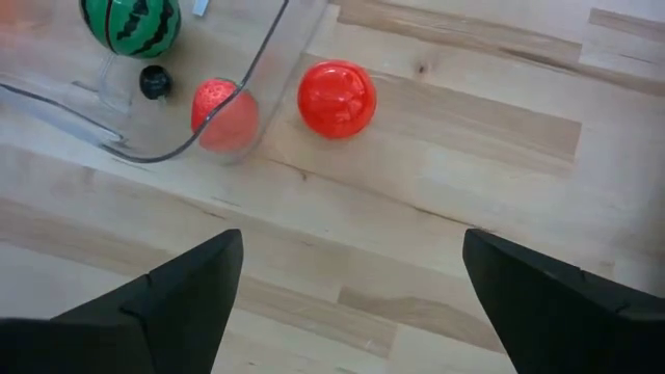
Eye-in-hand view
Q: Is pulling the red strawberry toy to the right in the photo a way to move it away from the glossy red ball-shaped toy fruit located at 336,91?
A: no
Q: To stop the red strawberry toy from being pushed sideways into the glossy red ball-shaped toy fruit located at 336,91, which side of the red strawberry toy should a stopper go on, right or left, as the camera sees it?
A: right
